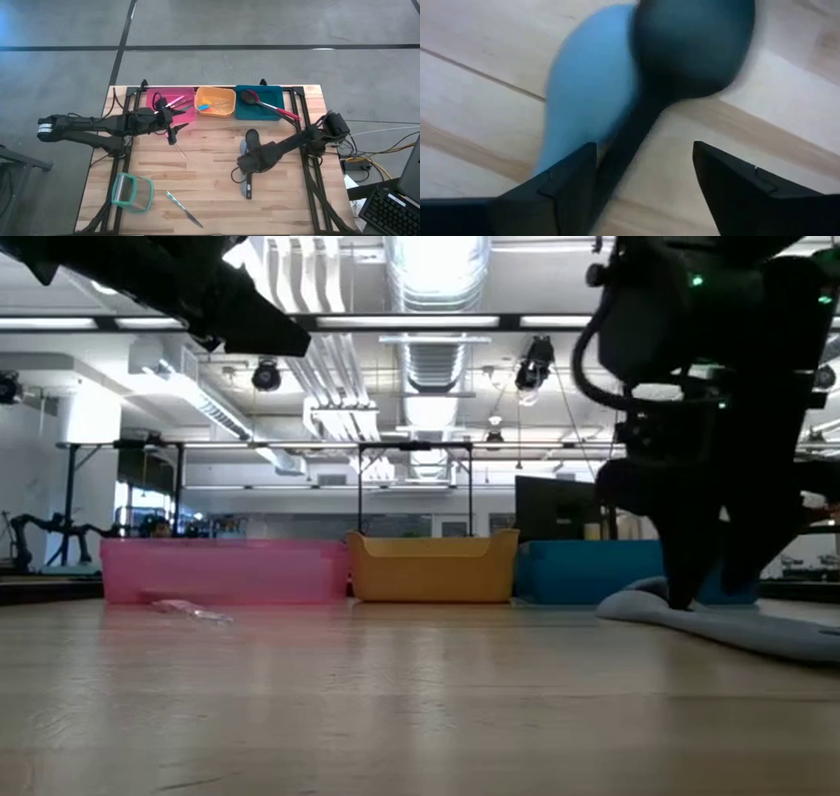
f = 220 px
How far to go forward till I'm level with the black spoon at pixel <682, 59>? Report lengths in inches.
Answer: 0.3 inches
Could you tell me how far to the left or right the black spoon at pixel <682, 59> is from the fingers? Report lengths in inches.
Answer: right by 0.6 inches
